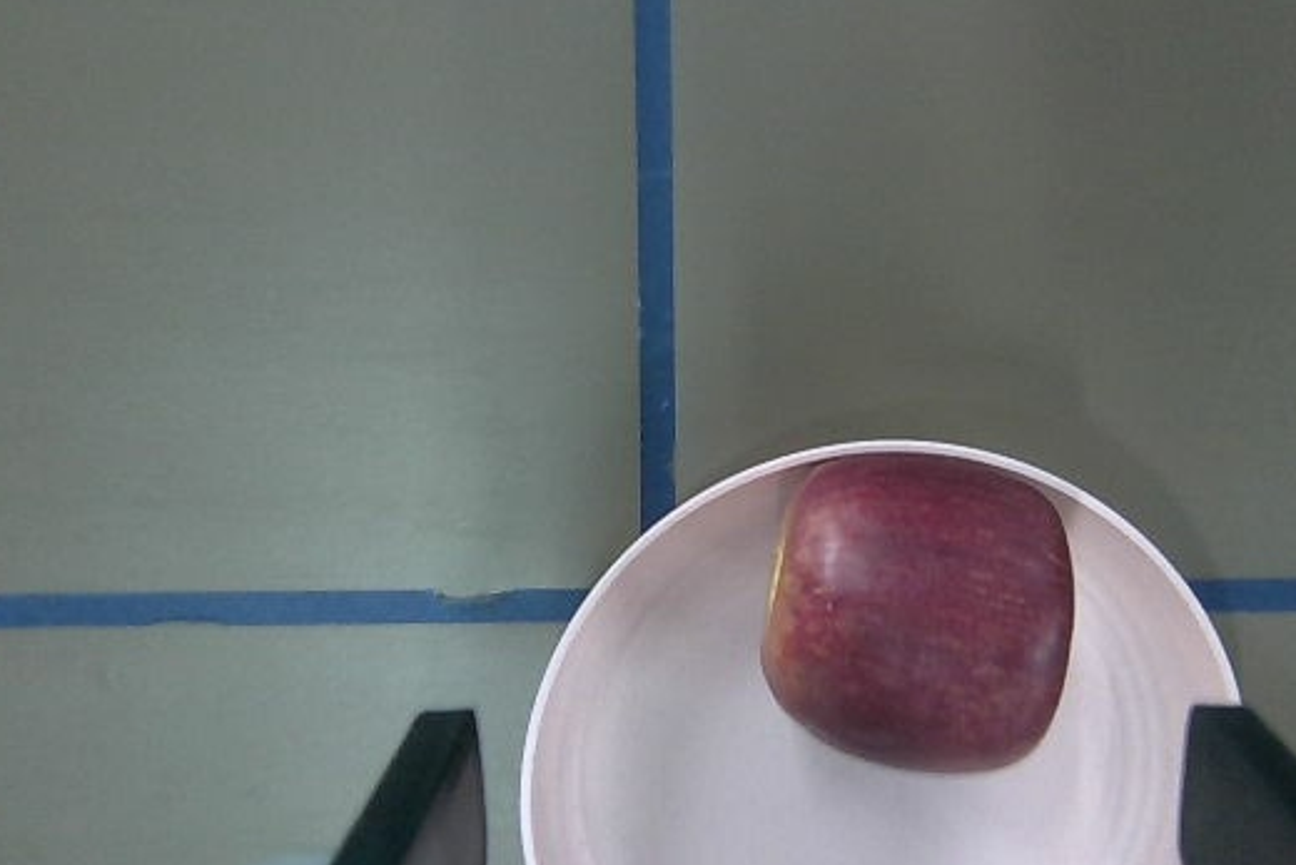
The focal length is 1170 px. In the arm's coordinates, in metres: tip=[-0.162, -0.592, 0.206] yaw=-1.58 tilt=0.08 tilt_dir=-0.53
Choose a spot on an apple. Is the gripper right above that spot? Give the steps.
Apple: at (920, 592)
Spot straight below the gripper: (786, 565)
Offset right in the image ≈ 0.028 m
Offset up in the image ≈ -0.004 m
Image right, in the arm's axes = (cos(yaw), sin(yaw)) = (cos(-1.58), sin(-1.58)) = (-0.009, -1.000)
Image up, in the arm's axes = (-sin(yaw), cos(yaw)) = (1.000, -0.009)
Move = offset right × image right + offset up × image up = 0.028 × (-0.009, -1.000) + (-0.004) × (1.000, -0.009) = (-0.004, -0.028) m
Goal = tip + move = (-0.162, -0.592) + (-0.004, -0.028) = (-0.166, -0.620) m
Length of the move = √((-0.004)² + (-0.028)²) = 0.028 m
Lined up (within 0.02 m)? 0.028 ≥ 0.02, so no
